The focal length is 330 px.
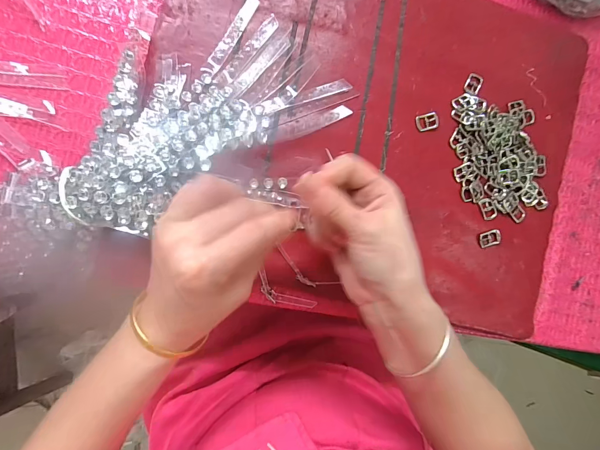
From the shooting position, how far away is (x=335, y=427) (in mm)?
331

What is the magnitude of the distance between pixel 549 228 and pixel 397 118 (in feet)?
0.626

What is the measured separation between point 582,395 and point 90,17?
5.896ft

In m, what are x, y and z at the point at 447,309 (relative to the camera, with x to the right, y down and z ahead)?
(0.141, 0.081, 0.312)

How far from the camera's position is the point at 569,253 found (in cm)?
34.0

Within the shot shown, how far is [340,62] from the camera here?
0.946 feet

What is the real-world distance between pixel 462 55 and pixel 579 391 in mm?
1547

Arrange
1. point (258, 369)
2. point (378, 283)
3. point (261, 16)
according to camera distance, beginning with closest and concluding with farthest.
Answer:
point (378, 283), point (261, 16), point (258, 369)

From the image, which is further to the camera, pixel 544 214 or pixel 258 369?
pixel 258 369

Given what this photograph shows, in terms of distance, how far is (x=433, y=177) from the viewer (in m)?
0.302

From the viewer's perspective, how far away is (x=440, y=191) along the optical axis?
302 mm

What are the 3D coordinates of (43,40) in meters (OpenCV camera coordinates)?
(-0.213, -0.154, 0.271)

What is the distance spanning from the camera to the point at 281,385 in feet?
1.202

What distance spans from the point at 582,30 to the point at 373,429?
1.583 ft

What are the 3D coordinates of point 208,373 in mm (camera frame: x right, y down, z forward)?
(-110, 180, 395)

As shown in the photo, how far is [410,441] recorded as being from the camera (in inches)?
12.96

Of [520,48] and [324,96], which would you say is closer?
[324,96]

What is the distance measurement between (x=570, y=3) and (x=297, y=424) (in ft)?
1.609

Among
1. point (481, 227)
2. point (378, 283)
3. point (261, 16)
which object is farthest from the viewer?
point (481, 227)

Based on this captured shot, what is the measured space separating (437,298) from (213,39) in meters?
0.307

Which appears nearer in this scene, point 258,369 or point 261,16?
point 261,16

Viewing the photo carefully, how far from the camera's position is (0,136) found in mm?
261

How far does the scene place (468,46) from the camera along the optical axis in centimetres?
30.8
